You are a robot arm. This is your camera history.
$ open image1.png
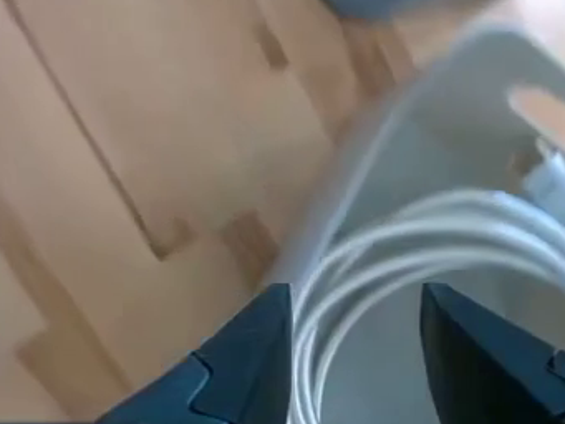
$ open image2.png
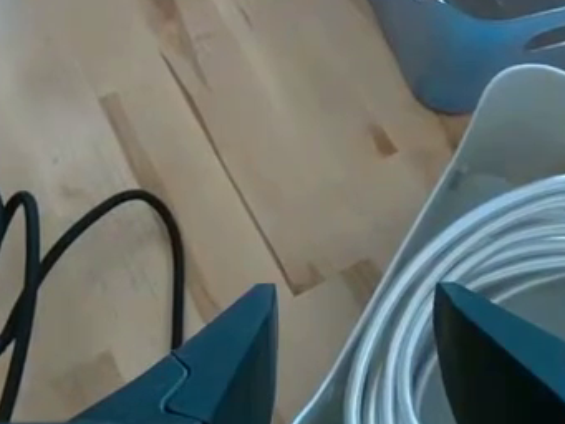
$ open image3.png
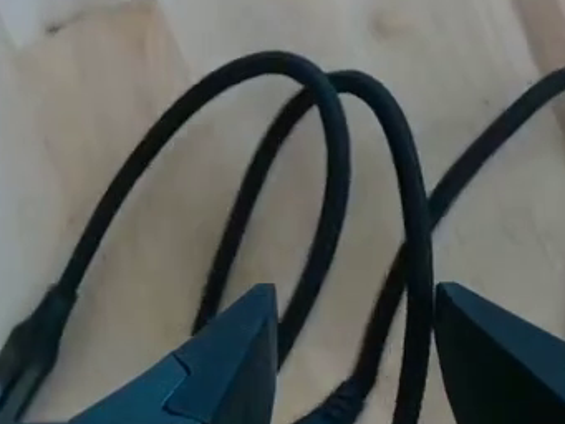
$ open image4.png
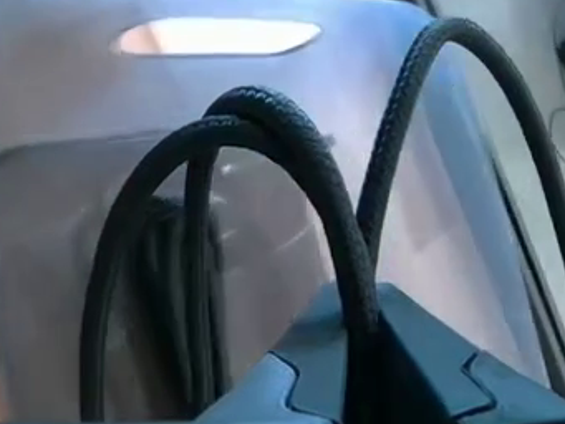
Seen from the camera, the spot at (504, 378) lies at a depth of 6.7 centimetres.
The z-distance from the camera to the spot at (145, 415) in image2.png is 6.0 centimetres.
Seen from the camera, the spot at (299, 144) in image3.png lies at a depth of 14.8 centimetres.
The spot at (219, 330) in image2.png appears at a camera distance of 8.4 centimetres.
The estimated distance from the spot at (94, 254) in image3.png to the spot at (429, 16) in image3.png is 11.3 centimetres.
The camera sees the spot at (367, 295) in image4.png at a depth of 8.8 centimetres.
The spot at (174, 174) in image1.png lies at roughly 21.4 centimetres from the camera.
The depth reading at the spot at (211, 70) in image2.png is 31.7 centimetres.
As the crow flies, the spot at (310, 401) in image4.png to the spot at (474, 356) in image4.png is 2.6 centimetres.
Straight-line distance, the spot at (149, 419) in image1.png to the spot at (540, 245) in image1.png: 16.7 centimetres.
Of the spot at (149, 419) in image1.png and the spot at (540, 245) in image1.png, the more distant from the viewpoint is the spot at (540, 245) in image1.png.
